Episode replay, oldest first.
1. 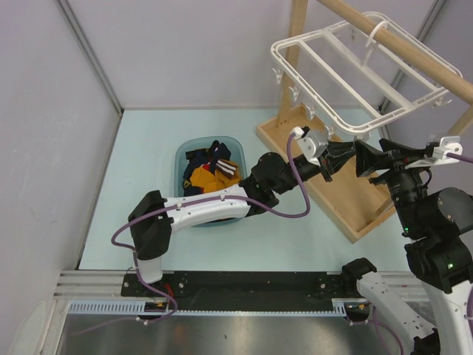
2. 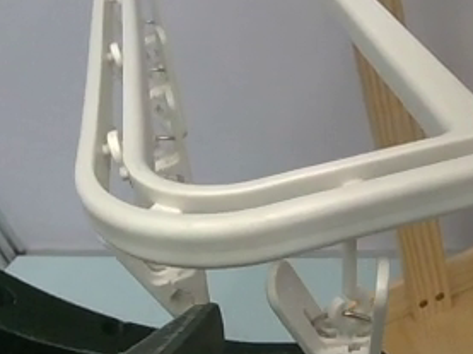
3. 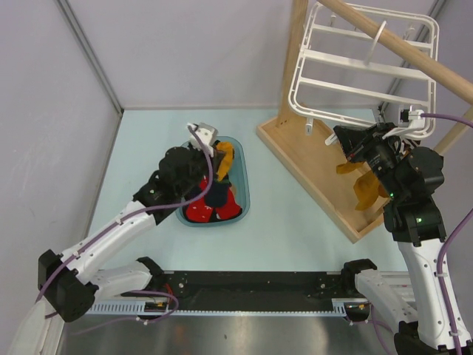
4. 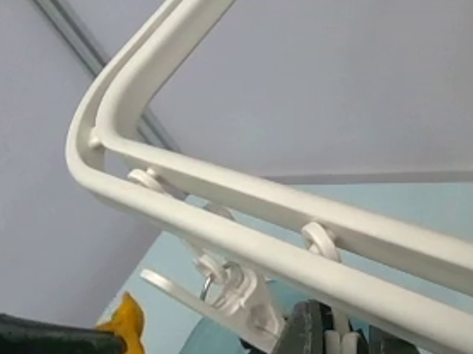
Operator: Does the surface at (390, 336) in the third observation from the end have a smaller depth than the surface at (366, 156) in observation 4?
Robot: Yes
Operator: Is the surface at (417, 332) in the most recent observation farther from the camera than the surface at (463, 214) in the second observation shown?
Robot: No
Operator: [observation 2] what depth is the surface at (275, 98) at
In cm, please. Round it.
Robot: Approximately 81cm
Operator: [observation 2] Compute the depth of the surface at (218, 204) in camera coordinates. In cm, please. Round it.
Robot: Approximately 16cm
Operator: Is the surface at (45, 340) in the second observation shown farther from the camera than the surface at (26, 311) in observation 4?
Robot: No
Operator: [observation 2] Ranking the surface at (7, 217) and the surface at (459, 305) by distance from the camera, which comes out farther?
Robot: The surface at (7, 217)
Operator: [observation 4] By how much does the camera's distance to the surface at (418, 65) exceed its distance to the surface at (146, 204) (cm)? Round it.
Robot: Approximately 57cm
